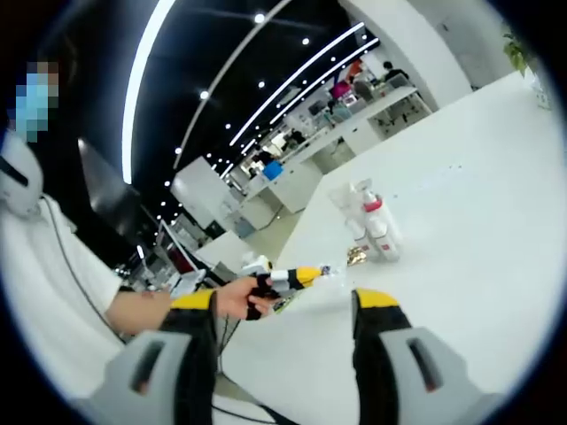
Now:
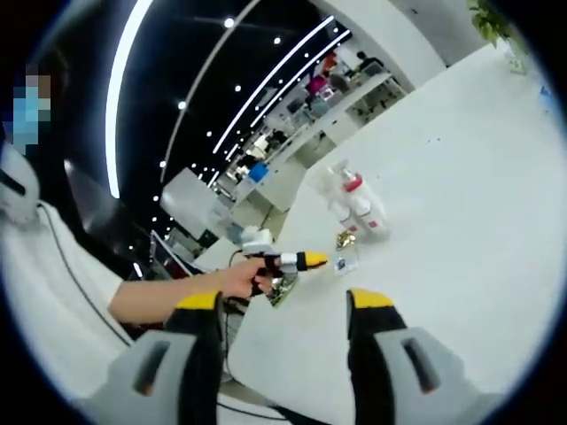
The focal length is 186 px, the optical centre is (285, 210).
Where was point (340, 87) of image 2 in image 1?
[364, 95]
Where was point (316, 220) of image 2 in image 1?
[328, 231]
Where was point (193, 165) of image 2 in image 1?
[208, 154]
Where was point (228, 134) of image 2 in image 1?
[246, 128]
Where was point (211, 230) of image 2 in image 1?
[218, 222]
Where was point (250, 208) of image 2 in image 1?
[260, 204]
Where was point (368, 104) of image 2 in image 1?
[391, 116]
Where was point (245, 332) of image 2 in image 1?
[244, 332]
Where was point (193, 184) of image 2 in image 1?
[206, 174]
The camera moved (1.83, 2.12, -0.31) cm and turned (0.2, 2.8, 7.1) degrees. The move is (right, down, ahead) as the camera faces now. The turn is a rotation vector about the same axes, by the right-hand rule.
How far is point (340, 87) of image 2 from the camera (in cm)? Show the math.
Same point in image 1: (364, 95)
Lens distortion: too large to triangulate
Depth by eye ≈ 307.4 cm
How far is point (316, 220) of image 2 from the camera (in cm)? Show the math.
Same point in image 1: (328, 231)
Lens distortion: small
Without the rotation = (328, 231) rotated by (-0.2, -2.8, -7.1) degrees = (321, 227)
Shift in y = 227 - 220 = 7 px, too small to triangulate
Depth by eye ≈ 62.9 cm
